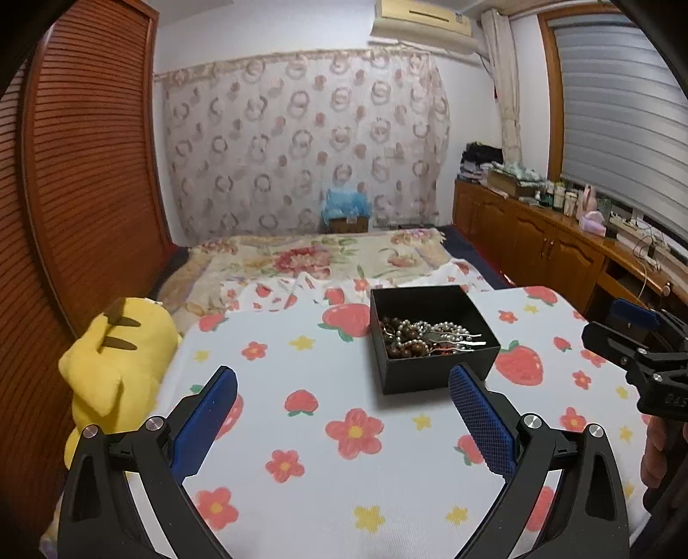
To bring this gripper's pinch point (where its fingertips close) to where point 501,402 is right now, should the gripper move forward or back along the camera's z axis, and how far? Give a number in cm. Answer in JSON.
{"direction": "back", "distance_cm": 5.5}

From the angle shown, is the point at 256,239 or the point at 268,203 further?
the point at 268,203

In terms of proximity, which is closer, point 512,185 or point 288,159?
point 512,185

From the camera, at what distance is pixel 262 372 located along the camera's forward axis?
0.983ft

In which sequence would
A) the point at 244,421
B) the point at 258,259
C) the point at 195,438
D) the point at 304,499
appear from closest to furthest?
the point at 195,438, the point at 304,499, the point at 244,421, the point at 258,259

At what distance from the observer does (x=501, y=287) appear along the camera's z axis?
939mm

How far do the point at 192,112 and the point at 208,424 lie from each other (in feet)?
7.481

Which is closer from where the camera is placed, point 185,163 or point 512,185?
point 512,185

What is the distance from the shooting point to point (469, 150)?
1.815m

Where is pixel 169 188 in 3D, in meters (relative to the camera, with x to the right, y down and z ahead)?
(-1.437, -0.855, 1.711)

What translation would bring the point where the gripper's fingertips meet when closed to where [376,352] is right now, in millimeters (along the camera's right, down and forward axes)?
(39, 38, 182)

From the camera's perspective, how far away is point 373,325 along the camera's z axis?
1.112ft

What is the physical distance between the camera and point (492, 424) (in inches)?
2.71

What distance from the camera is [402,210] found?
210.9 centimetres

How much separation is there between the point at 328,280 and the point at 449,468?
833 millimetres

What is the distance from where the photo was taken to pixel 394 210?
2.113 m

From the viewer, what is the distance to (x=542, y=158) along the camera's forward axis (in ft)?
4.529

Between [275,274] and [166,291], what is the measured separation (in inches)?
18.52

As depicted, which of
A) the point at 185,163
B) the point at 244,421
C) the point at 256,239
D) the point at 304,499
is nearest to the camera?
the point at 304,499

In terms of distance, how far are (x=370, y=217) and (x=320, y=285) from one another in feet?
4.429

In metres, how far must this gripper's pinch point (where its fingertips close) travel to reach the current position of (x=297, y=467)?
0.148

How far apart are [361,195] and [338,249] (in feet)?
3.123

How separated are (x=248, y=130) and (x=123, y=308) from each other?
5.643ft

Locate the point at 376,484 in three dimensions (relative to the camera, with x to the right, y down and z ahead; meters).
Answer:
(0.028, 0.166, 0.184)

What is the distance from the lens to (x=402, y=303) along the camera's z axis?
350 mm

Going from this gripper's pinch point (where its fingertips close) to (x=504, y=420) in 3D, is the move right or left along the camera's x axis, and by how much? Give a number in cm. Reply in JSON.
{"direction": "right", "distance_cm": 5.2}

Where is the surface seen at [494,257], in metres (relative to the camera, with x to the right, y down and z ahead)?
(1.103, -0.255, 1.702)
